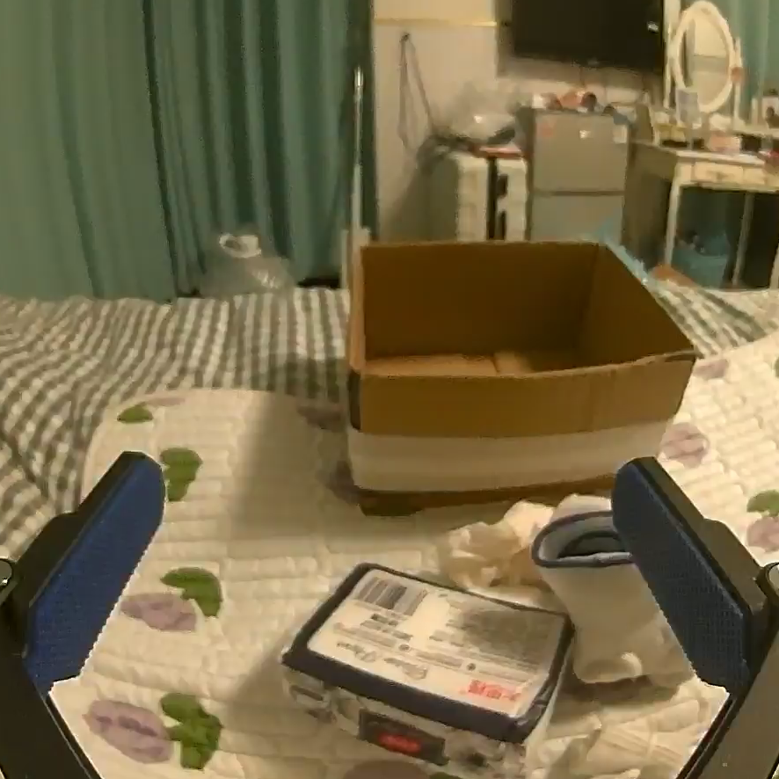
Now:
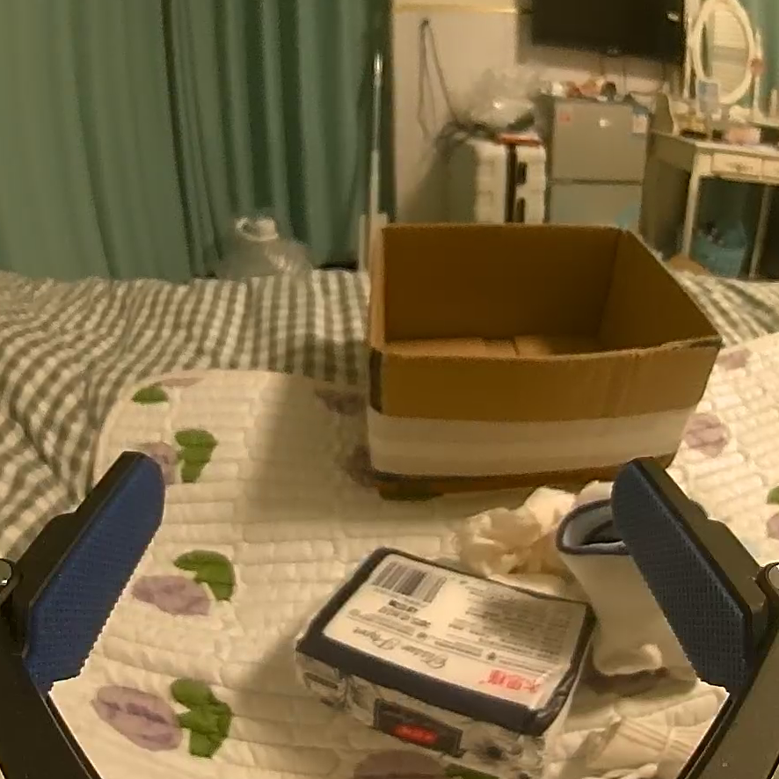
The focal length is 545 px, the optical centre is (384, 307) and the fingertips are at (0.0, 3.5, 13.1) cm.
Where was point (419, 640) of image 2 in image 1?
[401, 652]
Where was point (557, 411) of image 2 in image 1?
[535, 426]
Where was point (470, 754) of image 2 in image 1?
[454, 762]
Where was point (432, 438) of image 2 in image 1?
[411, 454]
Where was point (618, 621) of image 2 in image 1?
[596, 631]
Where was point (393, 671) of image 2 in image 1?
[376, 682]
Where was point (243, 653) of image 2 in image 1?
[231, 667]
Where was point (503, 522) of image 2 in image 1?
[482, 536]
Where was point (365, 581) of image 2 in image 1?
[348, 596]
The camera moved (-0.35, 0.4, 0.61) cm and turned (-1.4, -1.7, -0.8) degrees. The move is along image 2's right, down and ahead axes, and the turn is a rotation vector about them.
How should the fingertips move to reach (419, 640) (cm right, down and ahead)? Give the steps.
In image 1: (401, 652)
Lens distortion: too large to triangulate
Estimated depth ≈ 18.7 cm
Right of the camera ≈ 1.4 cm
Down from the camera ≈ 13.2 cm
Offset = (right, down, depth) - fingertips = (1.4, 13.2, 18.7) - (0.0, 3.5, 13.1) = (1.4, 9.7, 5.6) cm
Between the fingers? no
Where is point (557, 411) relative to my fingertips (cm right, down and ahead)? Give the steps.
In image 1: (535, 426)
Lens distortion: small
Corrected for the turn = (535, 426) rotated by (1.4, 1.7, 0.8) degrees = (550, 415)
Disparity in x = 550 - 557 = -7 px, too small to triangulate
Estimated depth ≈ 29.1 cm
Right of the camera ≈ 9.7 cm
Down from the camera ≈ 5.8 cm
Offset = (right, down, depth) - fingertips = (9.7, 5.8, 29.1) - (0.0, 3.5, 13.1) = (9.7, 2.3, 16.0) cm
Between the fingers? no
